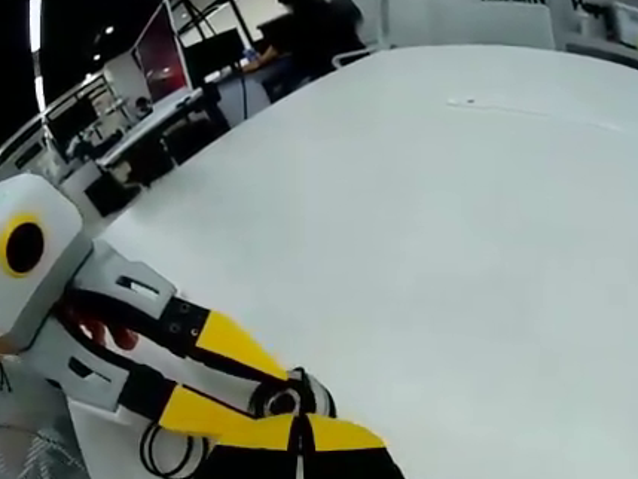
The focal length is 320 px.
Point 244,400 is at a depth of 6.4 inches.
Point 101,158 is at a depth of 22.9 inches.
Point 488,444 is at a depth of 4.1 inches.
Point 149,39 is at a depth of 23.4 inches.
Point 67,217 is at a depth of 4.5 inches.
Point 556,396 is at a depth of 4.2 inches.
